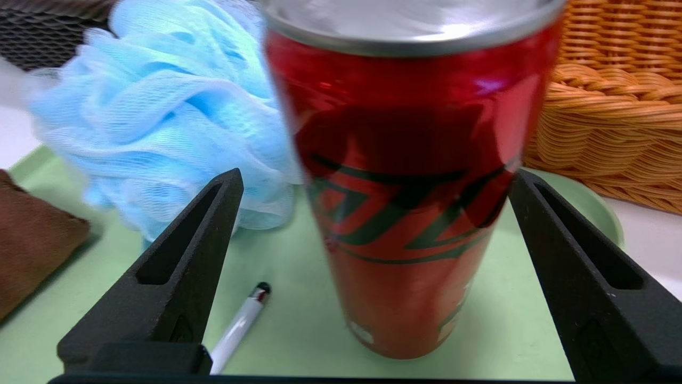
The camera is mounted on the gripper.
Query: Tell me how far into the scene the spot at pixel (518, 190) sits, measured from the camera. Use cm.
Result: It's 11.0 cm away.
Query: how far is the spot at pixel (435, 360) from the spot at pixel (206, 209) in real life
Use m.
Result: ~0.123 m
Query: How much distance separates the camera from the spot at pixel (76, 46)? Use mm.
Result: Approximately 275 mm.
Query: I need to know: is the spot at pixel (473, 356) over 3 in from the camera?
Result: yes
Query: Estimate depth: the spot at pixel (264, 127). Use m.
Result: Depth: 0.149 m.
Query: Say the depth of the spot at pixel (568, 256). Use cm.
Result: Estimated at 8.2 cm.
